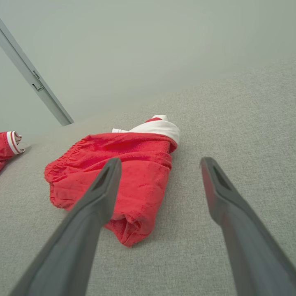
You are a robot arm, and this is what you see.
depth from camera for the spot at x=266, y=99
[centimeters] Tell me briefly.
I'd estimate 29.9 cm.
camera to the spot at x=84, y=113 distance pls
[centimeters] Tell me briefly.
The depth is 86.9 cm.
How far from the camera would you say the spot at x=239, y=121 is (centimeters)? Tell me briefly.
28.0 cm, roughly.
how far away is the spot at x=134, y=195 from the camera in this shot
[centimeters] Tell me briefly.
It's 18.8 cm away.
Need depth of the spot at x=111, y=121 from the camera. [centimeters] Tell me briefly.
The spot at x=111, y=121 sits about 43.8 cm away.
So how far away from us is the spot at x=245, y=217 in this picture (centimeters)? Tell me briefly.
Somewhere near 6.9 cm.
